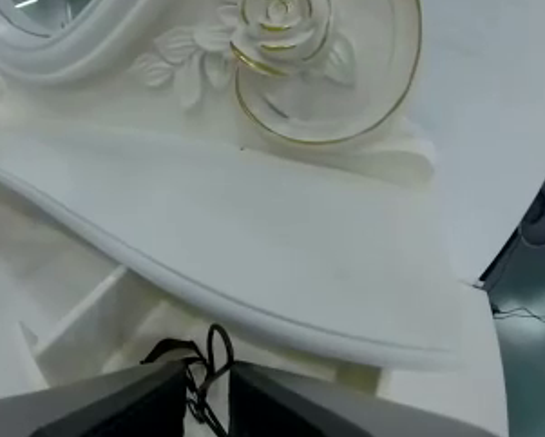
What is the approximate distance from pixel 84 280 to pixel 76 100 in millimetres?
193

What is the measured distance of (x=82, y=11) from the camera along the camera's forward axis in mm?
161

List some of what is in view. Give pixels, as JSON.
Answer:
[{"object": "thin black looped cord", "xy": [209, 363]}]

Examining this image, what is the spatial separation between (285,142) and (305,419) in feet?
0.56

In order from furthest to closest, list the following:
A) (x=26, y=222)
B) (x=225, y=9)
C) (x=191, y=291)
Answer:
(x=26, y=222)
(x=225, y=9)
(x=191, y=291)

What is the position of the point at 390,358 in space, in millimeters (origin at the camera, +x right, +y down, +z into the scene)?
(48, 54, 100)

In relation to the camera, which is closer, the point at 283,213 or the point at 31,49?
the point at 283,213

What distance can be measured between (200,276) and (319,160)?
0.13 m

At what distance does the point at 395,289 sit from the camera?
0.420 feet

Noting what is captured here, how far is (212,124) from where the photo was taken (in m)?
0.21

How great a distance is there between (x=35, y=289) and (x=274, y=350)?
0.21m

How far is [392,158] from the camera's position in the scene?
0.18m

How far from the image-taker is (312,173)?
0.20m

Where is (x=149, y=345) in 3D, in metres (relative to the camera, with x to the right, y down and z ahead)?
(-0.075, 0.081, 0.150)

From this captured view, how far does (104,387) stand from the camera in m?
0.07

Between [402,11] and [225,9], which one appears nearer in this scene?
[402,11]

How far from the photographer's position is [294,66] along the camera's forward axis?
15.6 centimetres

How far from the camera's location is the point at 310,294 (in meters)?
0.12
